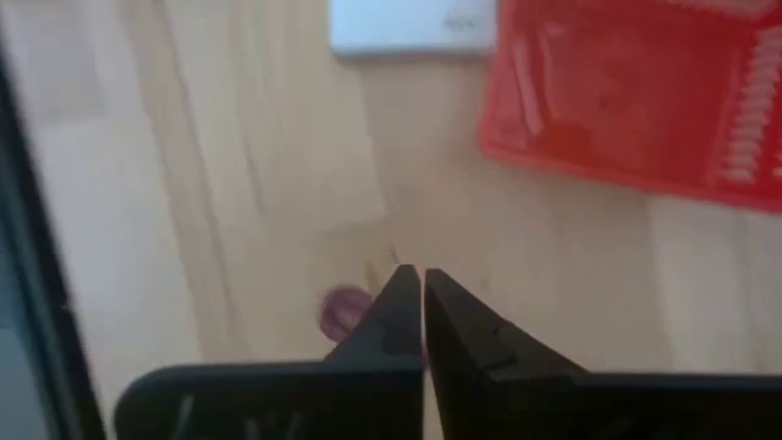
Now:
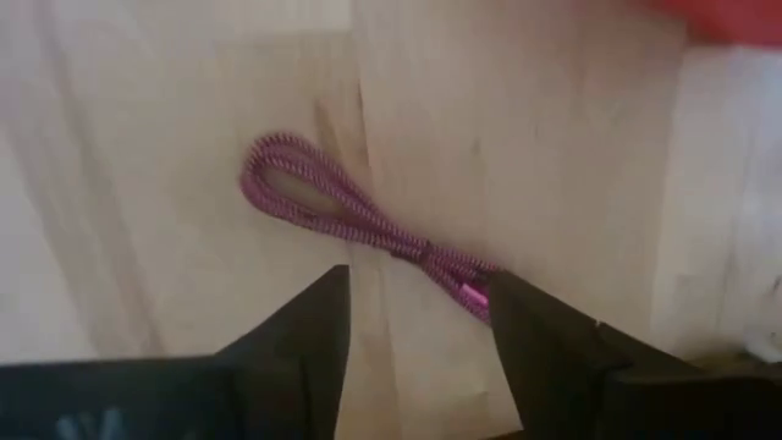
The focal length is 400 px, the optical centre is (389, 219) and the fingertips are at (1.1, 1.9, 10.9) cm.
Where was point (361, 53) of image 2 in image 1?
[393, 227]
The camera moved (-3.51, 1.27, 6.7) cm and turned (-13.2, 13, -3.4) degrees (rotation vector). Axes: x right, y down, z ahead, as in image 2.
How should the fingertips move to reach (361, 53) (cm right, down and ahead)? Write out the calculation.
In image 1: (393, 227)
Lens distortion: small
With the camera's turn undone = (393, 227) rotated by (13.2, -13, 3.4) degrees = (302, 130)
Disparity in y = 130 − 53 = 77 px
Pixels from centre = 130 − 219 = -89 px
Depth = (focal length × move down − pixels from centre × move ahead) / disparity = (400 × 1.27 − (-89) × 6.7) / 77 = (508 − (-596.3)) / 77 = 1104.3 / 77 = 14.3 cm
Right of the camera = (x − centre x) × depth / focal length = (361 − 389) × 14.3 / 400 = -1.0 cm
Down from the camera = (y − centre y) × depth / focal length = (53 − 219) × 14.3 / 400 = -5.9 cm
From the fingertips = (right, down, depth) − fingertips = (-1.0, -5.9, 14.3) − (1.1, 1.9, 10.9) = (-2.1, -7.8, 3.4) cm
Between the fingers? no
